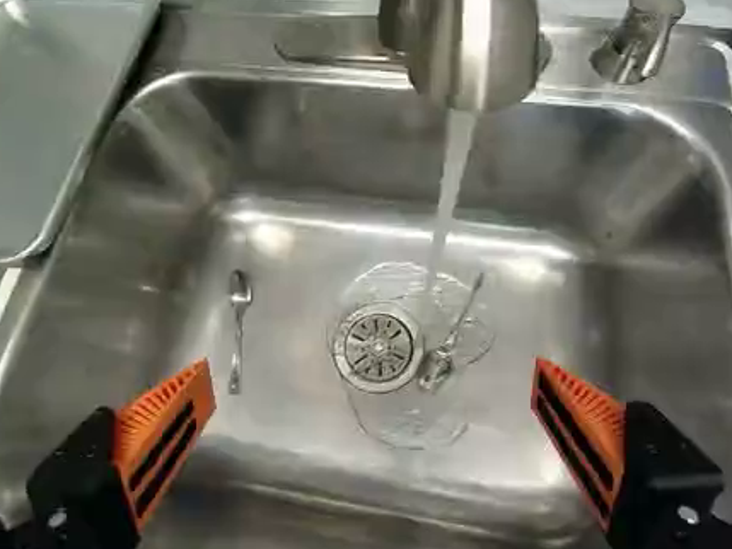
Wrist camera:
How far off is the tap near (473, 4) from whoever took this picture? Answer in a sentence. Answer: The distance between the lens and the tap near (473, 4) is 14.5cm.
How far off is the sink near (302, 500) from whoever took this picture? Answer in a sentence. Answer: The distance between the lens and the sink near (302, 500) is 45.8cm.
How far off is the point at (241, 364) from whoever took this picture? Answer in a sentence. Answer: The distance between the lens and the point at (241, 364) is 51.6cm.
How far off is the point at (483, 178) from whoever took this picture? Answer in a sentence. Answer: The distance between the lens and the point at (483, 178) is 45.6cm.
How far off is the point at (174, 52) from whoever took this picture? Answer in a sentence. Answer: The distance between the lens and the point at (174, 52) is 40.9cm.
